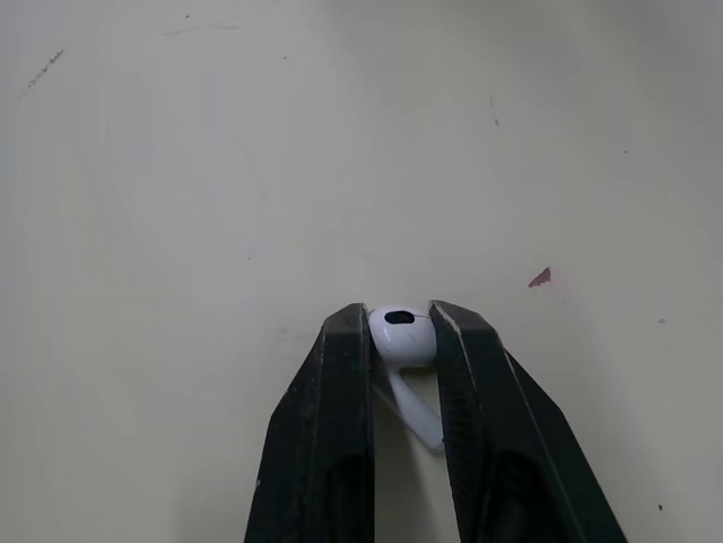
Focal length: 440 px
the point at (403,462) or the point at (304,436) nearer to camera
The point at (304,436).

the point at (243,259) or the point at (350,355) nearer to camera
The point at (350,355).

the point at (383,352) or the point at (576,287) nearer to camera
The point at (383,352).

